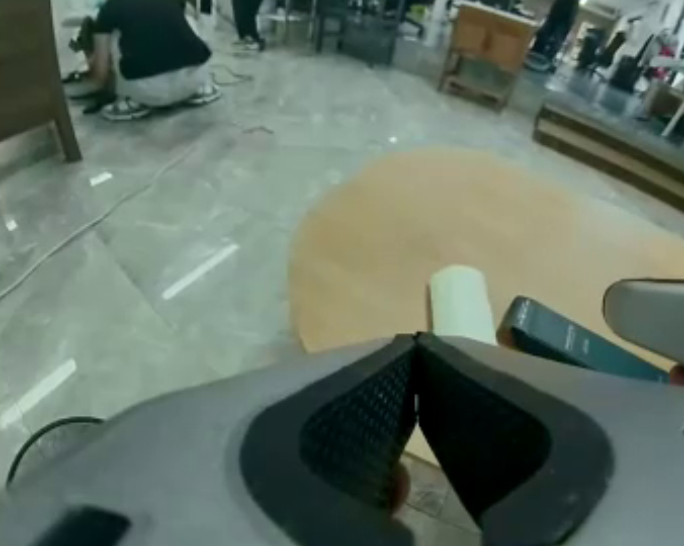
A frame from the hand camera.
the point at x=227, y=128 depth estimate: 4.2 feet
range delta the point at x=680, y=94 minus the white roll near x=460, y=298: 4.6 feet
the white roll near x=460, y=298 to the point at x=444, y=134 dist: 5.2 feet
viewer distance to the point at x=444, y=134: 5.0 feet
